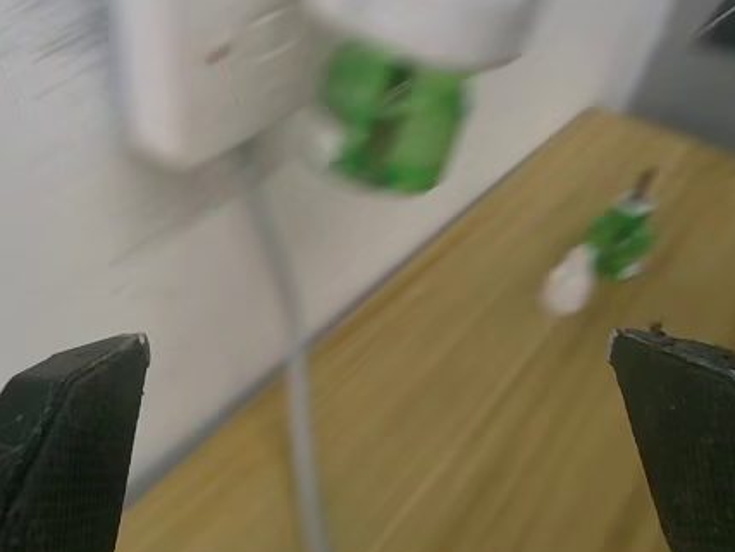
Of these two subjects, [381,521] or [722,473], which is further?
[381,521]

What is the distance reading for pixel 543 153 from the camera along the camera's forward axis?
0.595 m

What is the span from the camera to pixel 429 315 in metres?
0.429

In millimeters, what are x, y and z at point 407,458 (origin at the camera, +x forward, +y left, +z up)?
(348, -20, -94)

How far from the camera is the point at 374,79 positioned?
18.3cm

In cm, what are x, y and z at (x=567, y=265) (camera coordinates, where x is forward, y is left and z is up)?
(43.1, -12.4, 0.6)

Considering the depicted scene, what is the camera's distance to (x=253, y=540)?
30.4 cm

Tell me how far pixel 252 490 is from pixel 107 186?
174mm

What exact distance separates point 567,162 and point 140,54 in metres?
0.481

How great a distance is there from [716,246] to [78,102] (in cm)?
47.5

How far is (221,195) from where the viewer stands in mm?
258

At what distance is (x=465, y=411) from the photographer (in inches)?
14.75

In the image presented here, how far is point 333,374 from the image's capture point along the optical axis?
15.13 inches

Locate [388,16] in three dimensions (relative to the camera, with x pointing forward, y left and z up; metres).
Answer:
(0.160, -0.004, 0.061)

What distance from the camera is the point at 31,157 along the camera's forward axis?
0.188 meters

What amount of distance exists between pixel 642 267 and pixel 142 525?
14.53 inches

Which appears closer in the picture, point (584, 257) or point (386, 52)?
point (386, 52)

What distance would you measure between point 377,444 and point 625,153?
396 mm

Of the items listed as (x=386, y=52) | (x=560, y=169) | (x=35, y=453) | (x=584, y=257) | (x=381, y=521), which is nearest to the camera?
(x=35, y=453)

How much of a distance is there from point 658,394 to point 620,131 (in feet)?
2.002

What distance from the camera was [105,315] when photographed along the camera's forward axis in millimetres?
237

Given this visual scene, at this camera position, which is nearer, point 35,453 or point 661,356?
point 35,453

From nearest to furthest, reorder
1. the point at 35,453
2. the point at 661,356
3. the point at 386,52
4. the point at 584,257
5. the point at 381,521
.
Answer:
1. the point at 35,453
2. the point at 661,356
3. the point at 386,52
4. the point at 381,521
5. the point at 584,257
